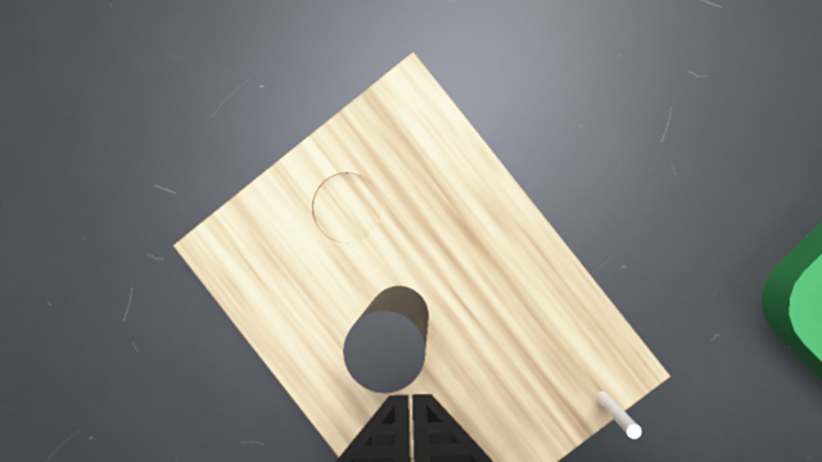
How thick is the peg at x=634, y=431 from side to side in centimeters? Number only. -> 0.4
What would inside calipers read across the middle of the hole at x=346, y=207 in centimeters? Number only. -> 2.7
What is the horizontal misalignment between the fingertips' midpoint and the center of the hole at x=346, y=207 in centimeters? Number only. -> 5.5
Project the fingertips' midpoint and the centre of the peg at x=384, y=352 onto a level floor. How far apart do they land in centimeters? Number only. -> 1.0
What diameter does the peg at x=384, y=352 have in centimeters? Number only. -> 2.3
